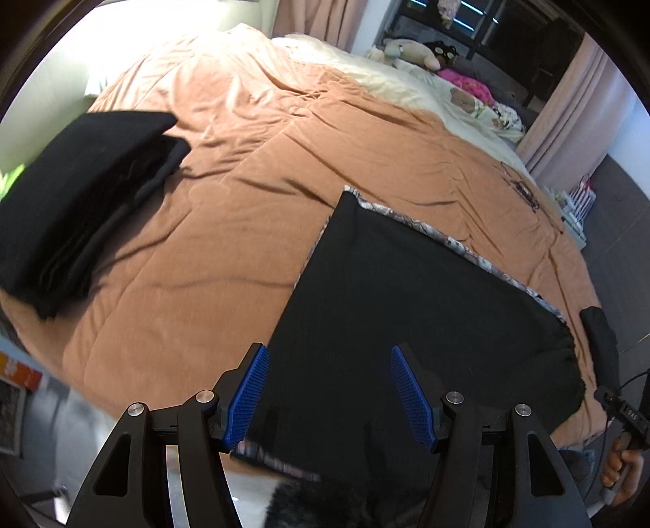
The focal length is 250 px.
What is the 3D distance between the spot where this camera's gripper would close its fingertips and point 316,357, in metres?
0.06

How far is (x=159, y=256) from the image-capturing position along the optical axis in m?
0.21

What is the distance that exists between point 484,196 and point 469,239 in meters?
0.22

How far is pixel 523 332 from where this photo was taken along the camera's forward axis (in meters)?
0.25

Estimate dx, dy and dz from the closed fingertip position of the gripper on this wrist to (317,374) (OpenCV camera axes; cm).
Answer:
(-0.5, 3.6, 4.5)

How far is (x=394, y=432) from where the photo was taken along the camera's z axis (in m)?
0.16

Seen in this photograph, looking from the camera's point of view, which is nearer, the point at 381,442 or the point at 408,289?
the point at 381,442

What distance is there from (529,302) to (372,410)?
304mm

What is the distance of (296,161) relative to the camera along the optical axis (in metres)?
0.35

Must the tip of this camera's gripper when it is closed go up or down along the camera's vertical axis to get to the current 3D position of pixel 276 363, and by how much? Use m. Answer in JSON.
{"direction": "down", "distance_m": 0.027}

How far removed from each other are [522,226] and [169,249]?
0.73 meters

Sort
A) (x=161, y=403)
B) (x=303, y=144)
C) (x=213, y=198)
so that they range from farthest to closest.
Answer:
(x=303, y=144), (x=213, y=198), (x=161, y=403)

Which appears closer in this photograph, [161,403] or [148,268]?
[161,403]

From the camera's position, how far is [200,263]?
217 millimetres

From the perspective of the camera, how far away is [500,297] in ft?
0.90

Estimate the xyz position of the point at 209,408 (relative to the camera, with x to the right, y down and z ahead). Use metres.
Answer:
(-0.038, 0.043, 0.067)

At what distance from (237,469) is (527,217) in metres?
0.82

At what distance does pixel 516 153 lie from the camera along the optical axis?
112.6 centimetres

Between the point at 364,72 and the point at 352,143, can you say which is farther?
the point at 364,72

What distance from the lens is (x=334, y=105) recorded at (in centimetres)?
51.1

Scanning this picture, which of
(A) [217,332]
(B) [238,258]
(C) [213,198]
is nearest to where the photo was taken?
(A) [217,332]

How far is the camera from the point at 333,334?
0.20 m

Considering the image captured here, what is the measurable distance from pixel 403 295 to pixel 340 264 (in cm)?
7.2

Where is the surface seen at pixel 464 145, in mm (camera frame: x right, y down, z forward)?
(459, -443, 639)

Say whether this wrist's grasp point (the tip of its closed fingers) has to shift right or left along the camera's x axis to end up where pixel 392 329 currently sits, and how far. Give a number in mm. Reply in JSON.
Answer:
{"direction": "right", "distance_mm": 62}

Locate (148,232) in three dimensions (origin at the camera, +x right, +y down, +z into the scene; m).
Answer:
(-0.192, -0.051, 0.215)

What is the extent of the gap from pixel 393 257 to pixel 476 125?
1.27m
